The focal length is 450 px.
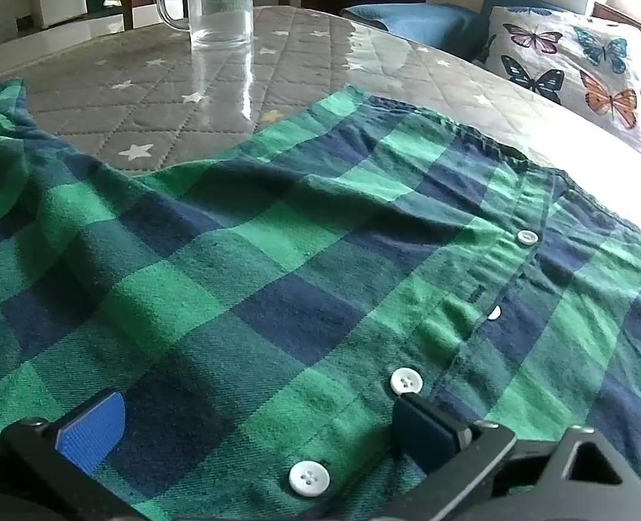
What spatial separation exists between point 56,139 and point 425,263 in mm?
253

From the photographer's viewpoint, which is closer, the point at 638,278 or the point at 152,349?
the point at 152,349

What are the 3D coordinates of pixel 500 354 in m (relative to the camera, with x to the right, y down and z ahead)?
(0.084, 0.041, 0.191)

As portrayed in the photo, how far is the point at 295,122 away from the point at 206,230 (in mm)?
137

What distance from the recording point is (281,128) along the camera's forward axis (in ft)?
1.010

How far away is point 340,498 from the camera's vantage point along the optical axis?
13.1 cm

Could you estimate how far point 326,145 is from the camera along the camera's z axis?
305 mm

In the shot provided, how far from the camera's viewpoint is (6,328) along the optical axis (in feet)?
0.533

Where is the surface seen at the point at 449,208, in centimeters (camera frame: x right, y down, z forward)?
(8.1, -3.3, 26.9)

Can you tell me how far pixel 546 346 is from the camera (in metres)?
0.198

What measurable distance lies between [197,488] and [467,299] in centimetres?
15.0

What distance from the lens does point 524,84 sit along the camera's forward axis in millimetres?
1275

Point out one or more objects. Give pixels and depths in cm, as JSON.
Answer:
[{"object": "butterfly cushion", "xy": [569, 60], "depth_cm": 123.6}, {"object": "table", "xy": [168, 72], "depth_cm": 41.1}]

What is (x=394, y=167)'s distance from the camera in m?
0.299

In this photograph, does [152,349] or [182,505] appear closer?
[182,505]

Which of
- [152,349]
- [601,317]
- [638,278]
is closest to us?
[152,349]

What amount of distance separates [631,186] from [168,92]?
17.15 inches

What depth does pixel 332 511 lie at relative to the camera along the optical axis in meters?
0.127
